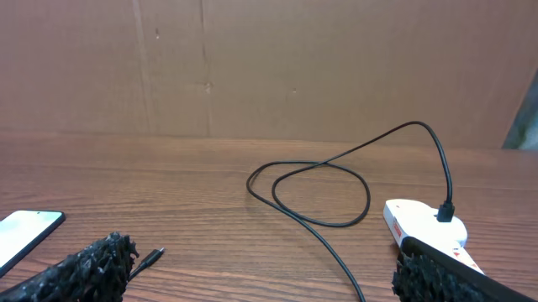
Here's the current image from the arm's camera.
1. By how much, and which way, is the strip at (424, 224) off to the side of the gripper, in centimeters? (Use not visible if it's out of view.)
Right by 17.3 cm.
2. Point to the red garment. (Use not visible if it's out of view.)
not visible
